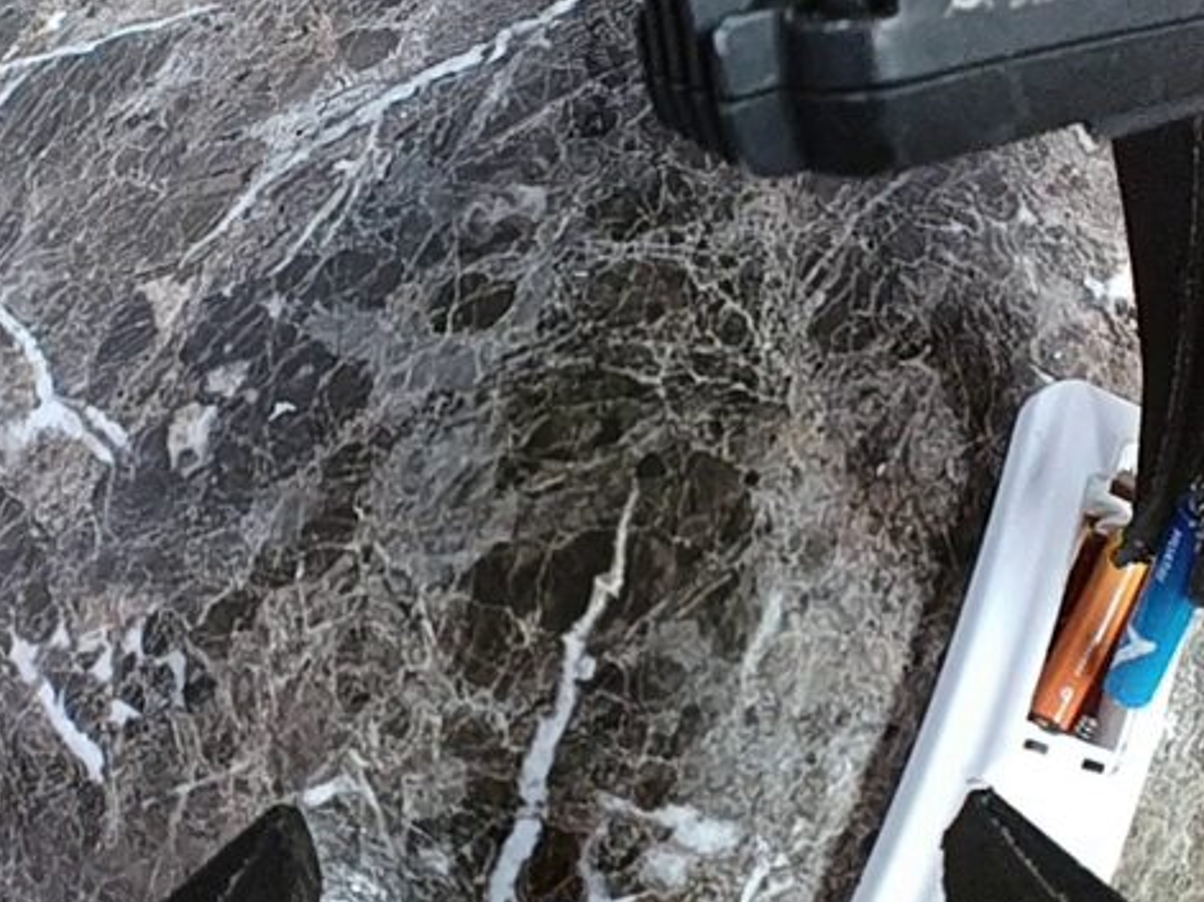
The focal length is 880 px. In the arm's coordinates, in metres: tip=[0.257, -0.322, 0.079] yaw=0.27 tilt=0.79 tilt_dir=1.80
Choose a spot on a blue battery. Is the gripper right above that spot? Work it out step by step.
Blue battery: pixel (1161, 617)
Where the gripper would land: (622, 801)
Offset right in the image: about 0.090 m
Offset up in the image: about 0.026 m
Image right, in the arm's axes = (cos(yaw), sin(yaw)) = (cos(0.27), sin(0.27)) = (0.964, 0.267)
Image up, in the arm's axes = (-sin(yaw), cos(yaw)) = (-0.267, 0.964)
Move = offset right * image right + offset up * image up = 0.090 * (0.964, 0.267) + 0.026 * (-0.267, 0.964) = (0.080, 0.049) m
Target = tip + move = (0.257, -0.322) + (0.080, 0.049) = (0.337, -0.273) m
Distance to move = sqrt(0.080^2 + 0.049^2) = 0.094 m
Lined up (within 0.02 m)? 0.094 >= 0.02, so no
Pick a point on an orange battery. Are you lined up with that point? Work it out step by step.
Orange battery: pixel (1092, 627)
Where the gripper would land: (622, 801)
Offset right in the image: about 0.090 m
Offset up in the image: about 0.027 m
Image right, in the arm's axes = (cos(yaw), sin(yaw)) = (cos(0.27), sin(0.27)) = (0.964, 0.267)
Image up, in the arm's axes = (-sin(yaw), cos(yaw)) = (-0.267, 0.964)
Move = offset right * image right + offset up * image up = 0.090 * (0.964, 0.267) + 0.027 * (-0.267, 0.964) = (0.080, 0.050) m
Target = tip + move = (0.257, -0.322) + (0.080, 0.050) = (0.337, -0.272) m
Distance to move = sqrt(0.080^2 + 0.050^2) = 0.094 m
Lined up (within 0.02 m)? 0.094 >= 0.02, so no
